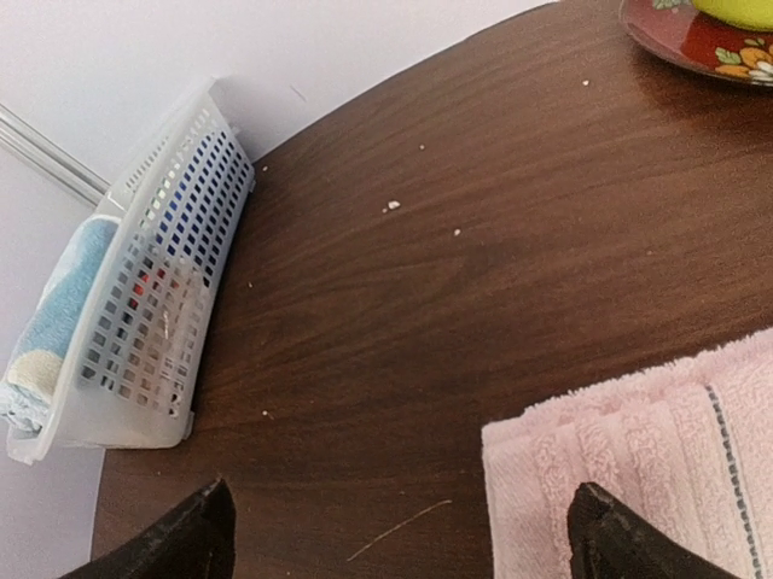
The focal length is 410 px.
- To the gripper's fingertips, which is closer: the white basket at (127, 379) or the plate at (678, 33)?
Options: the plate | the white basket
- the white basket
- If the towel at (674, 437) marks the destination, how far should the plate at (678, 33) travel left/right, up/down and forward/back as the camera sees it?
Options: left 8 centimeters, up 20 centimeters, back 6 centimeters | right 8 centimeters, up 20 centimeters, back 6 centimeters | right 8 centimeters, down 20 centimeters, back 6 centimeters | left 8 centimeters, down 20 centimeters, back 6 centimeters
- left 8 centimeters, down 20 centimeters, back 6 centimeters
